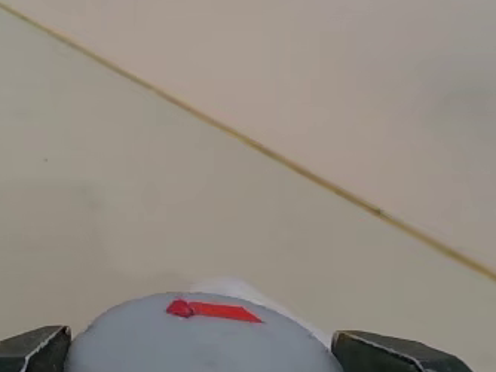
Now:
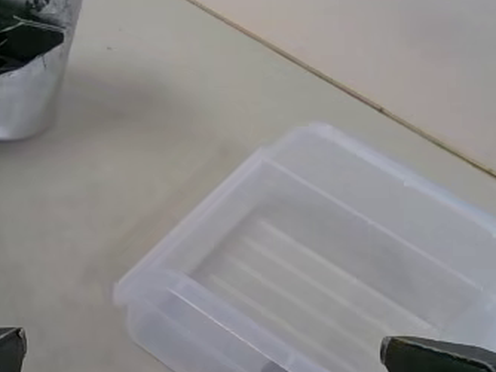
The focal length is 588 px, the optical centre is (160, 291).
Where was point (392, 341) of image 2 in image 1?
on the gripper
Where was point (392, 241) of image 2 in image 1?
out of view
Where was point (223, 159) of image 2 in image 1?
hidden
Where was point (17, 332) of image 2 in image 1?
on the gripper
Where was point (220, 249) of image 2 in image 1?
out of view
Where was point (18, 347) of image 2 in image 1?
on the gripper
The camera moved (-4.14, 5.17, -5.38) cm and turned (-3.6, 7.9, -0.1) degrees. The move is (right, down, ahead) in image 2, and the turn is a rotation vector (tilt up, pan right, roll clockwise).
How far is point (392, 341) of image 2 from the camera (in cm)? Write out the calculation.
Same point in image 1: it moves with the camera, so can't triangulate
Estimated depth: about 10.1 cm
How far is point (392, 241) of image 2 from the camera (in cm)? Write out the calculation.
Same point in image 1: out of view, so can't triangulate
Estimated depth: about 24.7 cm
